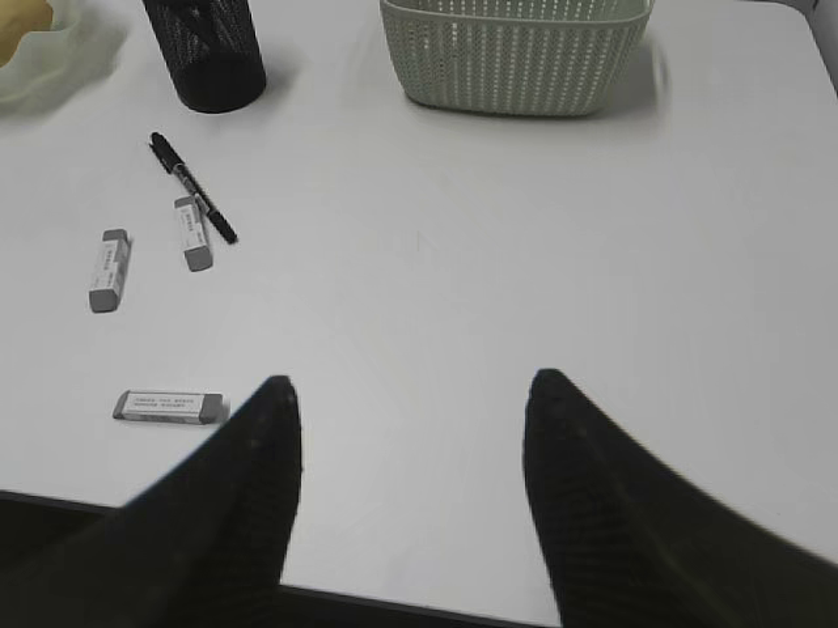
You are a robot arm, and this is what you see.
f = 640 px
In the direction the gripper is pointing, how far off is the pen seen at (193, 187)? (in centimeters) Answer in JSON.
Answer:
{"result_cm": 35.7}
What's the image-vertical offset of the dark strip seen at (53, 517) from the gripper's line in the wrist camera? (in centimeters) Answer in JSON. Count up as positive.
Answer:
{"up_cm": -16.9}
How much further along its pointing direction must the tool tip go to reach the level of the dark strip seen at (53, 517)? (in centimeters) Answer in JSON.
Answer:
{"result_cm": 15.9}
